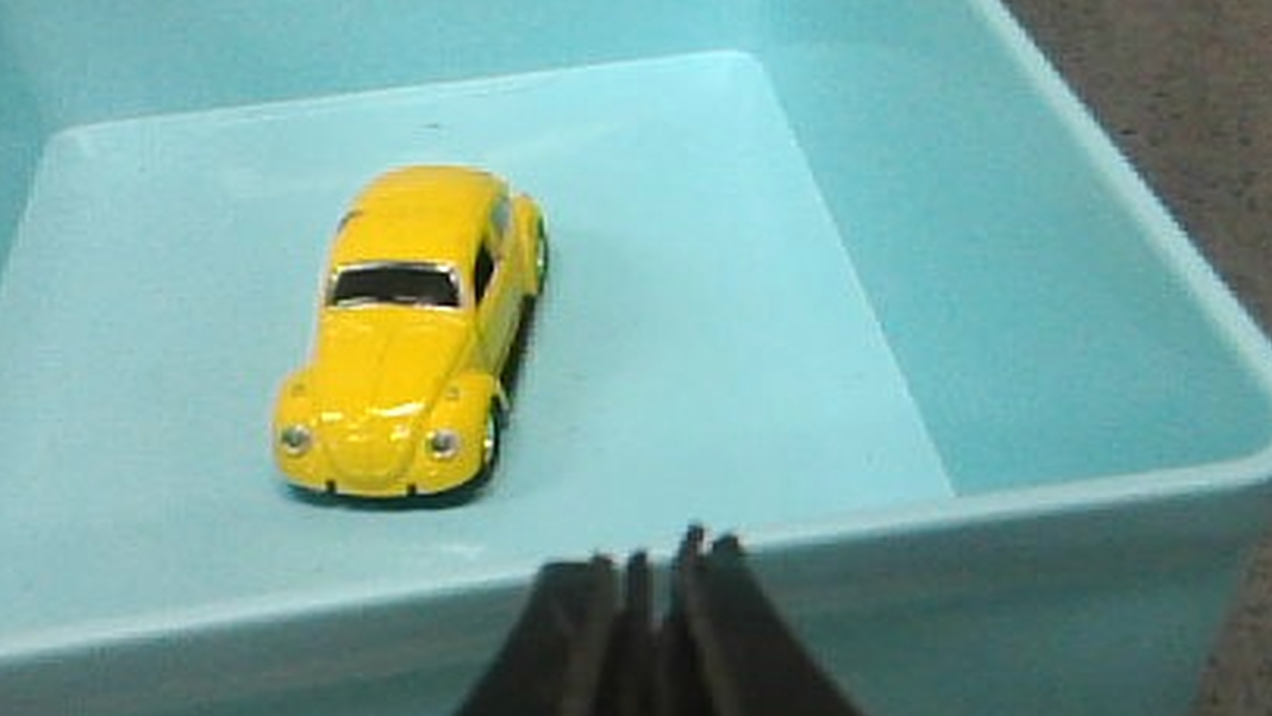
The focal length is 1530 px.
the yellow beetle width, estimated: 4.4 centimetres
